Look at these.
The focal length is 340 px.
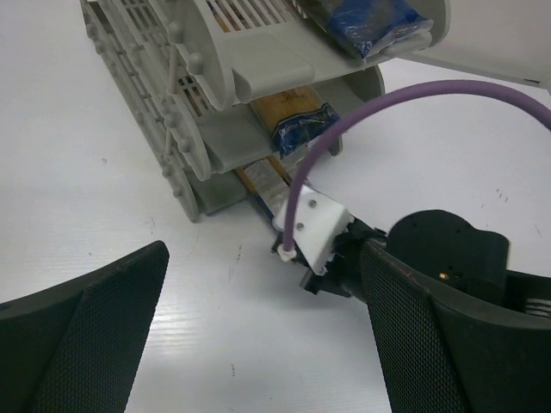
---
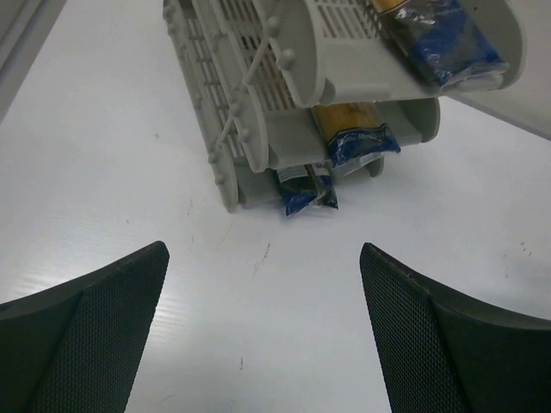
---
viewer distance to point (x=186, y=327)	14.0 inches
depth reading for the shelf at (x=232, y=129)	14.3 inches
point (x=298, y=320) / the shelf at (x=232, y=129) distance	9.2 inches
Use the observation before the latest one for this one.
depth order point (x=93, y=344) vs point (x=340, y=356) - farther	Point (x=340, y=356)
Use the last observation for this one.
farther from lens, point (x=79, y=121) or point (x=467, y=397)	Point (x=79, y=121)
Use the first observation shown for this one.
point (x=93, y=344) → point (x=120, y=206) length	13.0 inches
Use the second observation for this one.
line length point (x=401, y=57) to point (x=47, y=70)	15.6 inches
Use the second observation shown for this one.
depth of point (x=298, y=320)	15.9 inches
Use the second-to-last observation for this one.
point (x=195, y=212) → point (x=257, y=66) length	8.0 inches
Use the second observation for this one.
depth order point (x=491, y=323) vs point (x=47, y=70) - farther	Point (x=47, y=70)
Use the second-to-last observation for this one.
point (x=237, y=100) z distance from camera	9.1 inches
